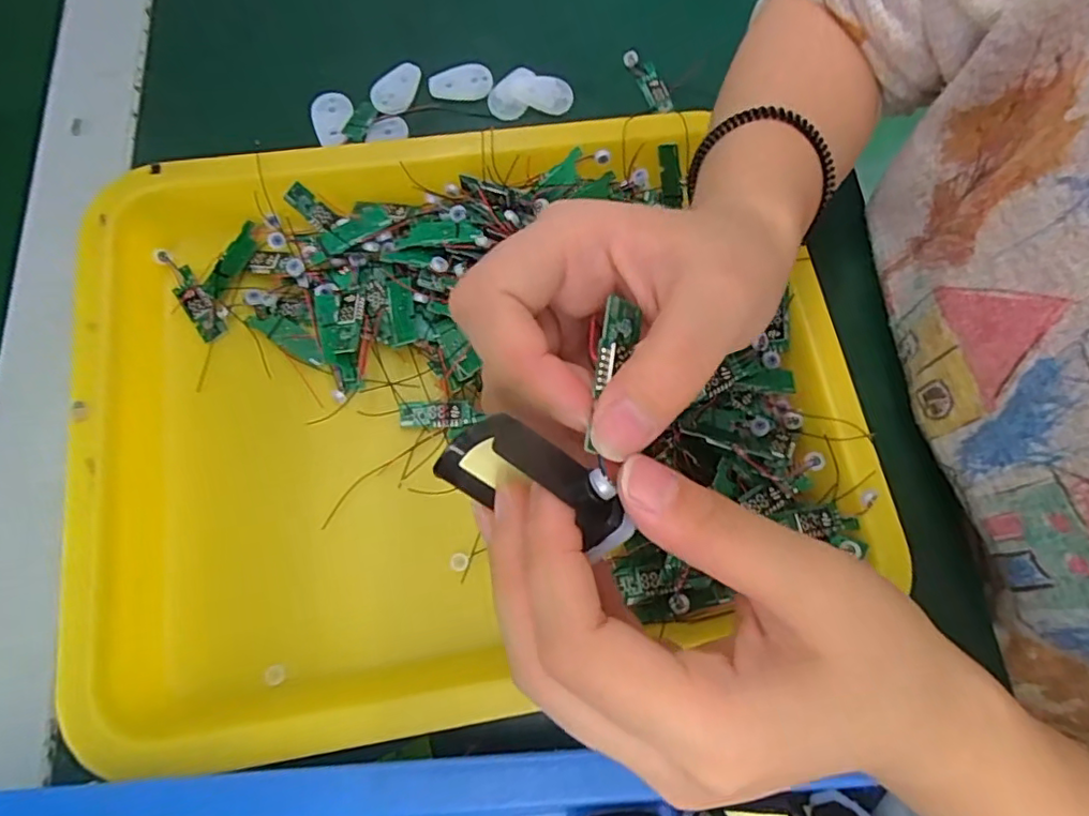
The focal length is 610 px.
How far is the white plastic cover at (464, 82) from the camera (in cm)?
34.9
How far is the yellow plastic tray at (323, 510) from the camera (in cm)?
27.6
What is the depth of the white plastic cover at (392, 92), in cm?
34.5
